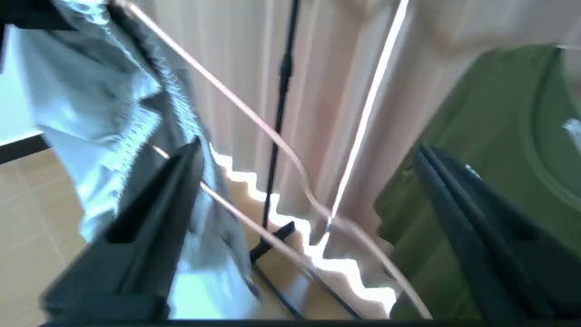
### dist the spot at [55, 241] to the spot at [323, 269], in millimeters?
1070 mm

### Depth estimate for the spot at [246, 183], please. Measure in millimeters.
1415 mm

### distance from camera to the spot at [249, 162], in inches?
53.3 in

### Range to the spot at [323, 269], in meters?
1.139 m

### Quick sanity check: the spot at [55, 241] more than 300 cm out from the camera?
No

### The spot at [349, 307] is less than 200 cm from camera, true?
Yes

